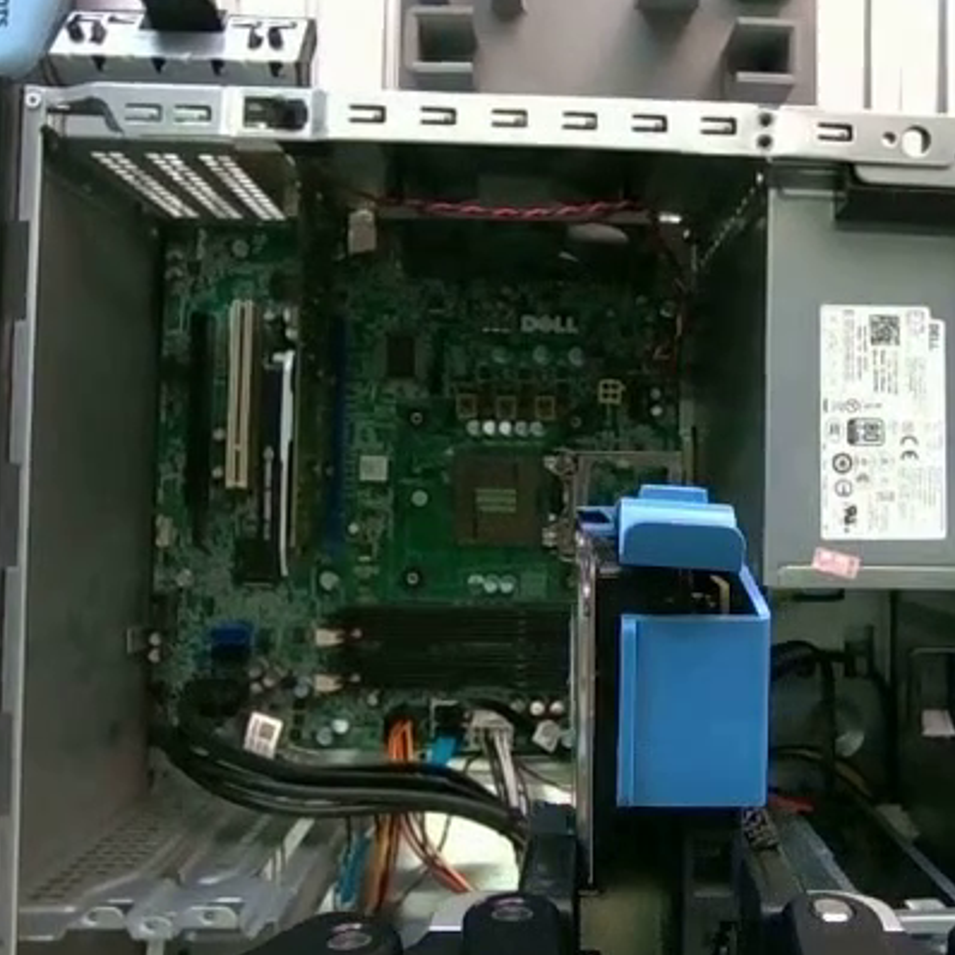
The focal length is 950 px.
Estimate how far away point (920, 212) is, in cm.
31.5
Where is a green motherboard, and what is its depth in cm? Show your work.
Pixel: (394, 413)
Opposite edges: (158, 476), (618, 494)
Size in the image = sqrt((618 - 158)**2 + (494 - 476)**2) = 460 px
Real size ~ 21.4 cm
Distance from the camera = focal length * real size / size in the image = 950 * 21.4 / 460 = 44.2 cm
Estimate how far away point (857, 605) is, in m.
0.464
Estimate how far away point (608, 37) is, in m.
0.466
